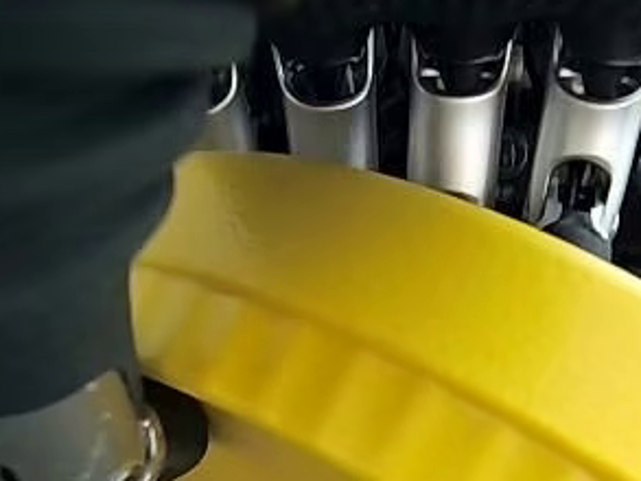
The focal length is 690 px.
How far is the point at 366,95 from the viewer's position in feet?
0.41

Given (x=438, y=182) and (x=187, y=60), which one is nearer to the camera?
(x=187, y=60)

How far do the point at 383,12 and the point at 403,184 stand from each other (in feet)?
0.09

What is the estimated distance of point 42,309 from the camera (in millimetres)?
69

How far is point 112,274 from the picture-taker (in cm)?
7.2

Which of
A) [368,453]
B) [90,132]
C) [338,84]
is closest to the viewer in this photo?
[90,132]

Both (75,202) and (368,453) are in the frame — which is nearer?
(75,202)

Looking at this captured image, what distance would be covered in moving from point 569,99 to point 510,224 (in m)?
0.03

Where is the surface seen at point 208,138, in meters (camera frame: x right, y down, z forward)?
(-0.019, -0.017, 0.127)

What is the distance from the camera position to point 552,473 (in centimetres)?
8.4

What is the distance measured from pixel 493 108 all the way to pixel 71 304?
0.300ft

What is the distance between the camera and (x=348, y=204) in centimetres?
10.9

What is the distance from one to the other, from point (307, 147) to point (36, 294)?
2.75 inches

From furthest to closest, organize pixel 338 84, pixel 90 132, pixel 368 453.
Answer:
pixel 338 84 → pixel 368 453 → pixel 90 132

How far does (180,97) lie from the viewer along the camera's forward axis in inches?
2.52

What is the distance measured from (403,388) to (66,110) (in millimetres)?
54

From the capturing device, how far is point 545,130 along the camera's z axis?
0.13m

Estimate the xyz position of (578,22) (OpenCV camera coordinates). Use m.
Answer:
(0.035, -0.029, 0.094)

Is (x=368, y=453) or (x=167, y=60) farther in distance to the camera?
(x=368, y=453)

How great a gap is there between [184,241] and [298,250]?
0.062ft

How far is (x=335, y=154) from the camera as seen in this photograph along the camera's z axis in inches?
5.10

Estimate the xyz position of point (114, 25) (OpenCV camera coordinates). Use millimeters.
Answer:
(-15, -15, 54)

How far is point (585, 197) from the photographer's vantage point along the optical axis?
0.13 meters
